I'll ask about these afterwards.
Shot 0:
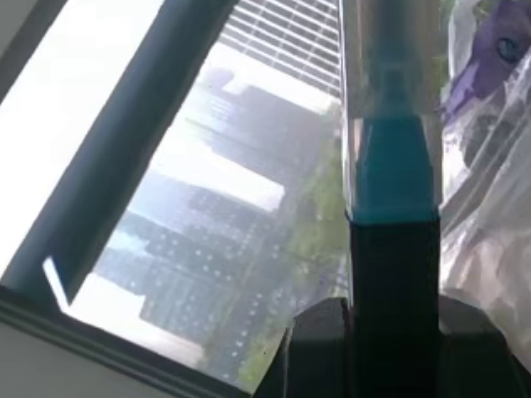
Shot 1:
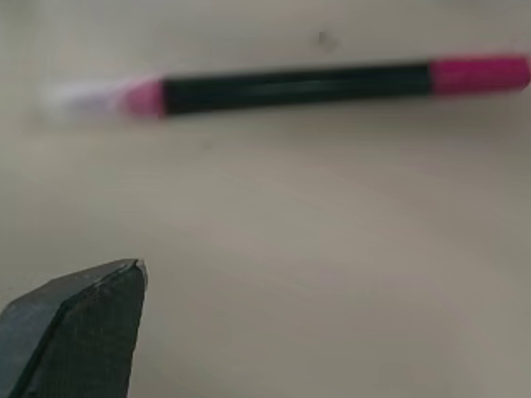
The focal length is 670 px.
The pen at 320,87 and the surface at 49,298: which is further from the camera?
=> The pen at 320,87.
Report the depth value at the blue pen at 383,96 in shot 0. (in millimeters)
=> 78 millimetres.
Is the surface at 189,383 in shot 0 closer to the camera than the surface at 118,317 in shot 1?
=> Nope.
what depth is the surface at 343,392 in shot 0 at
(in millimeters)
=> 72 millimetres.
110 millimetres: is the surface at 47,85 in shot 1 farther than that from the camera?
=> Yep.
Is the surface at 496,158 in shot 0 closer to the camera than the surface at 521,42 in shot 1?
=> Nope.
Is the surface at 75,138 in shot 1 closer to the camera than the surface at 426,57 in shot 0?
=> Nope.
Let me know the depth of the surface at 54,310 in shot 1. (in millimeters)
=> 75 millimetres.
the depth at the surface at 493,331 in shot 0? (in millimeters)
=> 80 millimetres.
